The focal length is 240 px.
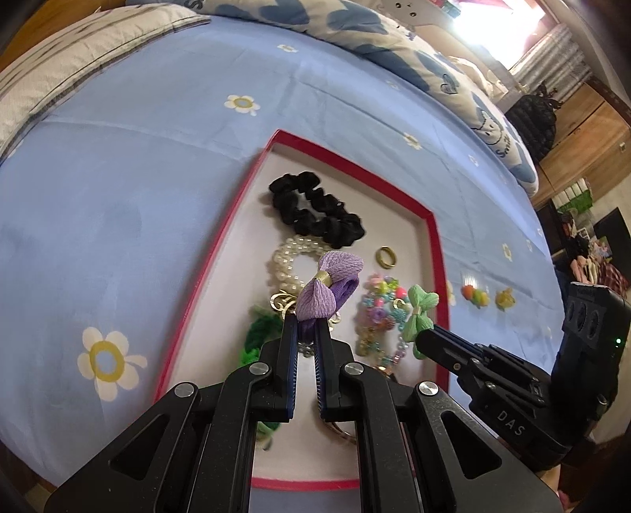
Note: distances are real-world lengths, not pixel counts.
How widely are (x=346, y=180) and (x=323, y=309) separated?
7.28 inches

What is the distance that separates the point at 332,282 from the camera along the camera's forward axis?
12.9cm

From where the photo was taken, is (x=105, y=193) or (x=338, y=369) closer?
(x=338, y=369)

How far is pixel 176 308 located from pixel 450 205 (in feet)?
1.35

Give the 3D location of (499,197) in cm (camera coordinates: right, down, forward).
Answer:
(58.6, -18.9, 53.9)

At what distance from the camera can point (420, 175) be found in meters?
0.35

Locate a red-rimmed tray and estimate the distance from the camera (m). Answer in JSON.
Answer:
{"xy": [373, 204], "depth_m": 0.263}

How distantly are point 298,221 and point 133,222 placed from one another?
5.17 inches

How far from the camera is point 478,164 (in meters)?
0.56

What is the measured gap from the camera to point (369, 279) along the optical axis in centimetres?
21.4

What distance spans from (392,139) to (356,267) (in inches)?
13.10

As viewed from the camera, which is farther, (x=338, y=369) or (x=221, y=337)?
(x=221, y=337)

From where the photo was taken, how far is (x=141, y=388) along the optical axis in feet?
0.35

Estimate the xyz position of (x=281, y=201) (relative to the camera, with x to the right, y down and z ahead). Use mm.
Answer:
(-18, -49, 195)

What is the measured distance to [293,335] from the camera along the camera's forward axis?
10.2cm

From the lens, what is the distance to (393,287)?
0.21 m

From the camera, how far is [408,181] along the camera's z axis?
0.32 meters

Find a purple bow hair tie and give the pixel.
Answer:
(327, 284)

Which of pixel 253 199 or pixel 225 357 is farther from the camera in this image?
pixel 253 199
